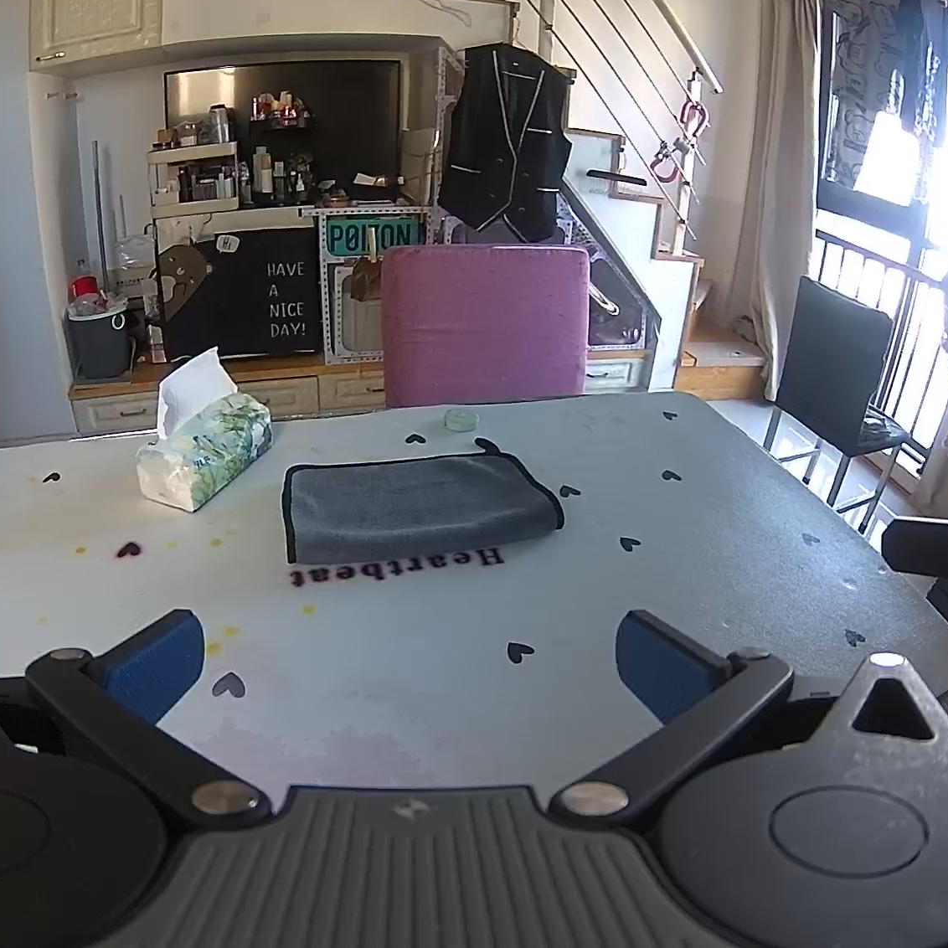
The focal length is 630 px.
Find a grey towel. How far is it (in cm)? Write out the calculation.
Pixel: (416, 507)
Edge pixels: (285, 521), (540, 484)
Size in the image = sqrt((540 - 285)^2 + (521 - 484)^2) = 258 px
Real size ≈ 29.3 cm
Distance from the camera = focal length * real size / size in the image = 630 * 29.3 / 258 = 71.5 cm
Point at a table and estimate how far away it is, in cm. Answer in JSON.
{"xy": [703, 570], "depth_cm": 62.2}
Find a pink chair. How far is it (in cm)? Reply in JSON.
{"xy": [486, 323], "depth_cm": 208.3}
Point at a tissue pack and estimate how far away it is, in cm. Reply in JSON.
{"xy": [203, 449], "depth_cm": 69.1}
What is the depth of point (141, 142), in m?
2.122
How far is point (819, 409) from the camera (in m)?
1.677
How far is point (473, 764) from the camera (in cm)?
43.3
